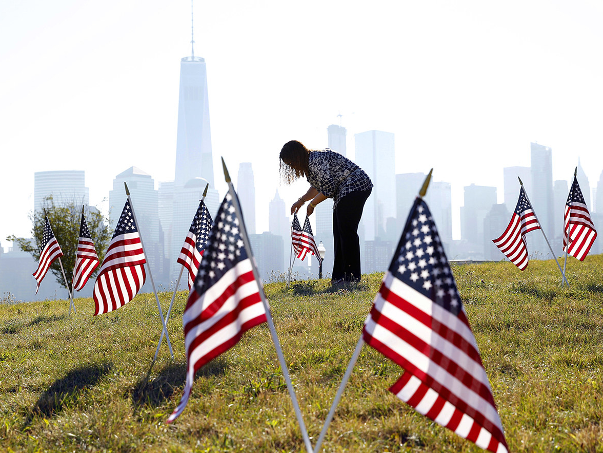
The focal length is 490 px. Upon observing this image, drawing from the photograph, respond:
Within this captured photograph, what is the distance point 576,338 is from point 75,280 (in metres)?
7.47

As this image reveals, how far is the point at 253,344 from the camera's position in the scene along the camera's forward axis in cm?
515

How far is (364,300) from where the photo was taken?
705 cm

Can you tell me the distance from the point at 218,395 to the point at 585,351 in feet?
11.3

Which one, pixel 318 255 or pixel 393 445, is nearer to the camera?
pixel 393 445

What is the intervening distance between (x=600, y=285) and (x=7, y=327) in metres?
9.48

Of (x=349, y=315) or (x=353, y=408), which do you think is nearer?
(x=353, y=408)

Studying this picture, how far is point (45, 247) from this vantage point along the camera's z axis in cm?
958

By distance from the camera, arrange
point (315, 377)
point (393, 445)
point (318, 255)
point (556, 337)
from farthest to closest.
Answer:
point (318, 255) > point (556, 337) > point (315, 377) > point (393, 445)

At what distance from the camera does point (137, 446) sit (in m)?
3.14

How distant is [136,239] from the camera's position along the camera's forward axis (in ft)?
18.6

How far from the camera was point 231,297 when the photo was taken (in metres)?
2.97

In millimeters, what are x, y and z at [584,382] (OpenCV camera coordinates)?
(2227, 1228, 3853)

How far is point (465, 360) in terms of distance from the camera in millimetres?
2646

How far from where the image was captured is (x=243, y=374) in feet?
13.9

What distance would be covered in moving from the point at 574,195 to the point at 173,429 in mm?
8308

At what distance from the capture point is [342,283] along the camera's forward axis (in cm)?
870

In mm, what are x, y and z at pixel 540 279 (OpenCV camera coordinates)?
(4306, 958, 8844)

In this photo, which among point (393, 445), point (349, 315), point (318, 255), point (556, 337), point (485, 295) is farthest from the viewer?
point (318, 255)

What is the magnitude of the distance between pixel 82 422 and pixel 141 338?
87.6 inches

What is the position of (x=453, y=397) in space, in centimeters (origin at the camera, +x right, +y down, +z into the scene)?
(81, 92, 263)

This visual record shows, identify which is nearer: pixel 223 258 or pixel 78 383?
pixel 223 258

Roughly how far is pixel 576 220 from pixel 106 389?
8.25 meters
